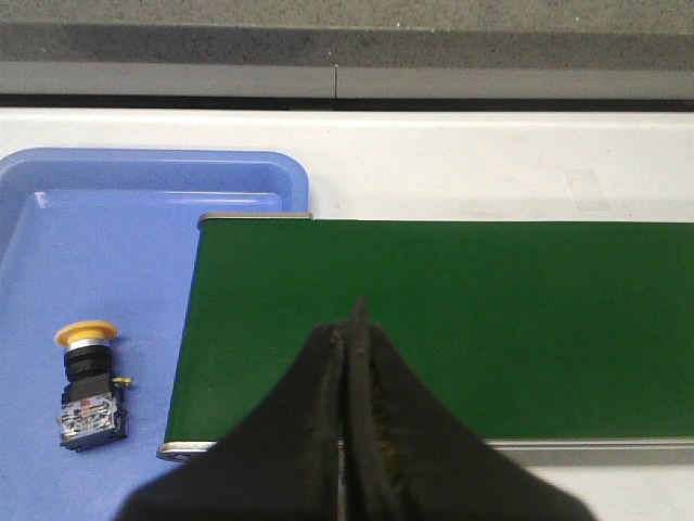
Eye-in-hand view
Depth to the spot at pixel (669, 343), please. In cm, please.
33.5cm

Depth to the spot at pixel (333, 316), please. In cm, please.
33.7cm

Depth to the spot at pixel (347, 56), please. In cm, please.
47.5cm

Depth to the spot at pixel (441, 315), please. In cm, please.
34.0cm

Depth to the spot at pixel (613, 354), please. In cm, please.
33.0cm

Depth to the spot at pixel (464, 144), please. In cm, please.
51.0cm

